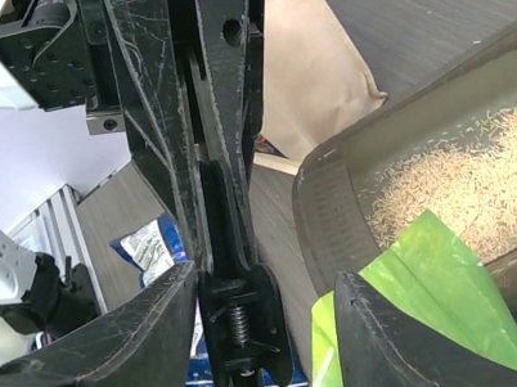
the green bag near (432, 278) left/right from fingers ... 4.0 inches to the right.
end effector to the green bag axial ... 3.5 inches.
